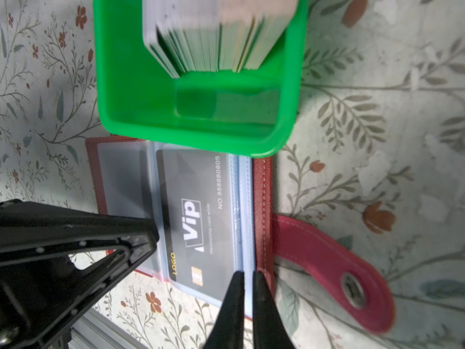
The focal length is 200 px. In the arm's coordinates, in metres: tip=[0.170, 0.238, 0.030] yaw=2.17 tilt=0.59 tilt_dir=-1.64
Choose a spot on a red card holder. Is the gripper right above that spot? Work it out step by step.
Red card holder: pixel (286, 238)
Going straight down, the gripper lands at: (258, 267)
Offset right in the image ≈ 0.013 m
Offset up in the image ≈ 0.016 m
Image right, in the arm's axes = (cos(yaw), sin(yaw)) = (cos(2.17), sin(2.17)) = (-0.564, 0.826)
Image up, in the arm's axes = (-sin(yaw), cos(yaw)) = (-0.826, -0.564)
Move = offset right × image right + offset up × image up = 0.013 × (-0.564, 0.826) + 0.016 × (-0.826, -0.564) = (-0.021, 0.002) m
Goal = tip + move = (0.170, 0.238) + (-0.021, 0.002) = (0.149, 0.240) m
Length of the move = √((-0.021)² + 0.002²) = 0.021 m
Lined up (within 0.02 m)? 0.021 ≥ 0.02, so no
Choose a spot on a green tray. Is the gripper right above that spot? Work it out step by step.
Green tray: pixel (226, 112)
Going straight down, the gripper lands at: (258, 267)
Offset right in the image ≈ -0.021 m
Offset up in the image ≈ 0.079 m
Image right, in the arm's axes = (cos(yaw), sin(yaw)) = (cos(2.17), sin(2.17)) = (-0.564, 0.826)
Image up, in the arm's axes = (-sin(yaw), cos(yaw)) = (-0.826, -0.564)
Move = offset right × image right + offset up × image up = -0.021 × (-0.564, 0.826) + 0.079 × (-0.826, -0.564) = (-0.053, -0.062) m
Goal = tip + move = (0.170, 0.238) + (-0.053, -0.062) = (0.117, 0.176) m
Length of the move = √((-0.053)² + (-0.062)²) = 0.082 m
Lined up (within 0.02 m)? 0.082 ≥ 0.02, so no
